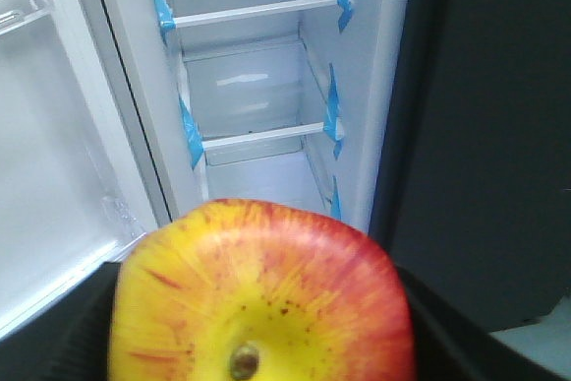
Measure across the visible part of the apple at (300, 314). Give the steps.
Actual span: about 5.6 cm
Opposite edges: (114, 314), (409, 314)
Apparent span = 409 - 114 = 295 px
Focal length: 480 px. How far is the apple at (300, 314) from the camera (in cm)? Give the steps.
Distance from the camera = focal length * actual span / apparent span = 480 * 5.6 / 295 = 9.1 cm
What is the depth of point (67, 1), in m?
0.448
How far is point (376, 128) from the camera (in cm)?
78.2
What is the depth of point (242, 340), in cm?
9.0
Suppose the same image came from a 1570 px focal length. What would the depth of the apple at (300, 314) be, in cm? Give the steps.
Distance from the camera = focal length * actual span / apparent span = 1570 * 5.6 / 295 = 29.8 cm
